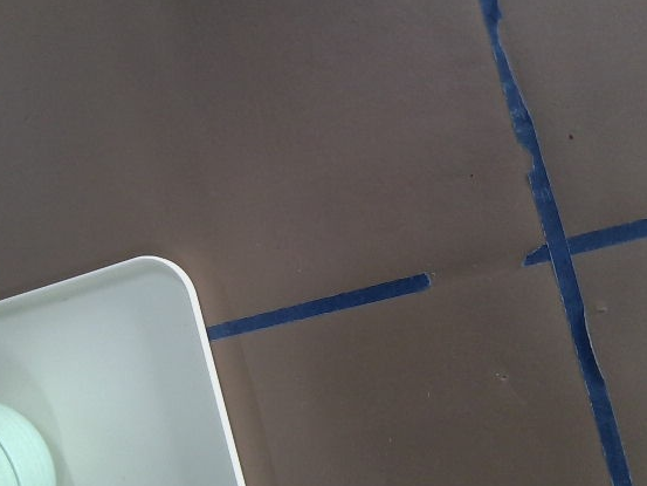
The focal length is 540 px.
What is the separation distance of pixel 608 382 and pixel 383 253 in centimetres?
14.2

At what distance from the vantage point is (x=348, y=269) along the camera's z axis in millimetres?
336

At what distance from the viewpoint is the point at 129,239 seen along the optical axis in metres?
0.376

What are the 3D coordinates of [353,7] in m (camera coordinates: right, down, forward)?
(0.019, -0.144, 0.333)

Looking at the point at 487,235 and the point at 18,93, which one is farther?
the point at 18,93

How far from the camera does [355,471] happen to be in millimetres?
337

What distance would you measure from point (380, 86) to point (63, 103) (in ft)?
0.761

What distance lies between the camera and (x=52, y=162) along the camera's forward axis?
15.45 inches

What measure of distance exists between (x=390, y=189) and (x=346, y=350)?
0.339 feet

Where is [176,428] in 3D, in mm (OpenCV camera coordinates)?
(-101, 127, 367)

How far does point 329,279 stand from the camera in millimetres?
340

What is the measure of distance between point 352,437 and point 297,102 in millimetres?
213

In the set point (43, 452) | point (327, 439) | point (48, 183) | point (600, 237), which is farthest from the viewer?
point (48, 183)

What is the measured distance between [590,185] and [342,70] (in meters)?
0.157

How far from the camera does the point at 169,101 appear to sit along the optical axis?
0.367 metres

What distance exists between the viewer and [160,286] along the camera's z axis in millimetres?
368

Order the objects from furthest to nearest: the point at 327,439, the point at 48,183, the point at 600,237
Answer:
the point at 48,183, the point at 327,439, the point at 600,237

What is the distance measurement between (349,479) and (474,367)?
106 mm

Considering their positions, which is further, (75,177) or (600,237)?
(75,177)

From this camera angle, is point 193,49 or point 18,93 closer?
point 193,49

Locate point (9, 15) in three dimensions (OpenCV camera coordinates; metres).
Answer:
(-0.237, -0.172, 0.401)

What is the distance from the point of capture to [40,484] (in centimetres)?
35.3

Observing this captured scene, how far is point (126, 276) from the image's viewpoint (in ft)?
1.228
